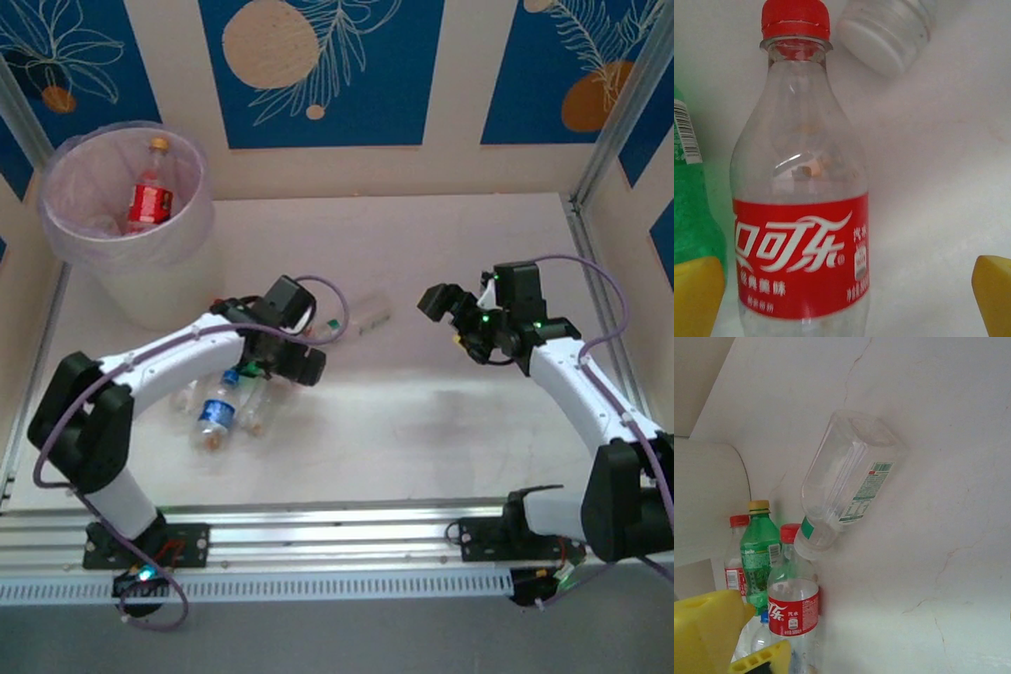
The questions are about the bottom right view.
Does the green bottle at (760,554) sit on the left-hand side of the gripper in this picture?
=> Yes.
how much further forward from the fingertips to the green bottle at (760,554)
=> 9.2 inches.
